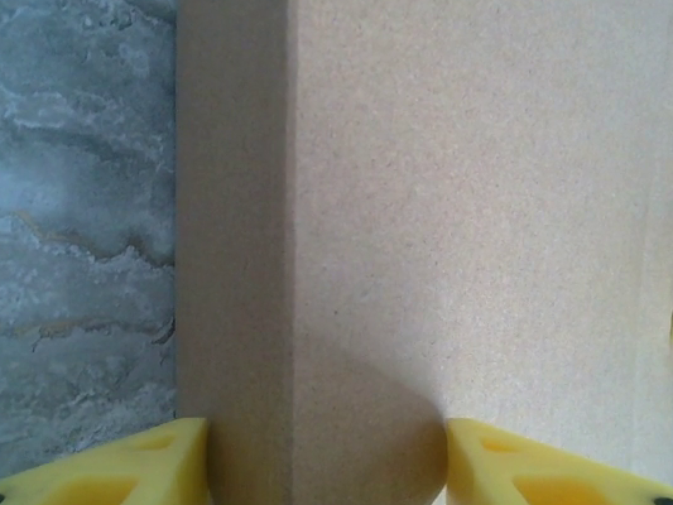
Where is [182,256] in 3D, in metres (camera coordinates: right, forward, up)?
(-0.032, 0.100, -0.001)

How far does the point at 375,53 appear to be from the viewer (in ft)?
0.265

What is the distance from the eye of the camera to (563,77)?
0.409ft

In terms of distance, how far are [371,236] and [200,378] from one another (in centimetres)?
4.3

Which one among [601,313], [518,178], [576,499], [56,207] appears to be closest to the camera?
[576,499]

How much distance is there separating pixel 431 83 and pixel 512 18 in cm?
3.3

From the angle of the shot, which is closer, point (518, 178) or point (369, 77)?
point (369, 77)

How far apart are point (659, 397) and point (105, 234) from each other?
8.08 inches

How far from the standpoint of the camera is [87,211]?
0.096m

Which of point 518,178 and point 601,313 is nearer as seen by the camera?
point 518,178

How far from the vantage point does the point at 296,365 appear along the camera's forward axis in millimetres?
72

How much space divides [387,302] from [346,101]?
0.109 ft

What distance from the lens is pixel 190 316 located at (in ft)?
0.321

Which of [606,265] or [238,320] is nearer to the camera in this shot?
[238,320]

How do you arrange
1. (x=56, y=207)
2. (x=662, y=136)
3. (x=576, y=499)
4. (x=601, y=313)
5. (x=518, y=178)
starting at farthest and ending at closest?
(x=662, y=136) → (x=601, y=313) → (x=518, y=178) → (x=56, y=207) → (x=576, y=499)

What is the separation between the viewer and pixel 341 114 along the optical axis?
76 mm

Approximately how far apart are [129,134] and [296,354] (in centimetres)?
6.1

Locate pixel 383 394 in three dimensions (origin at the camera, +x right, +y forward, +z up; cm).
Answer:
(0.8, 8.4, -2.4)

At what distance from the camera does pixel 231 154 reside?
8.3cm

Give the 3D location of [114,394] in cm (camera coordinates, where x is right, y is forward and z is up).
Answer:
(-4.6, 10.0, -3.0)

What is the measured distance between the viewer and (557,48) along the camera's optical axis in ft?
0.400

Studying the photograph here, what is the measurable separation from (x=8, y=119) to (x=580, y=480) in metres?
0.110

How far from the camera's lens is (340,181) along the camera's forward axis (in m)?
0.077
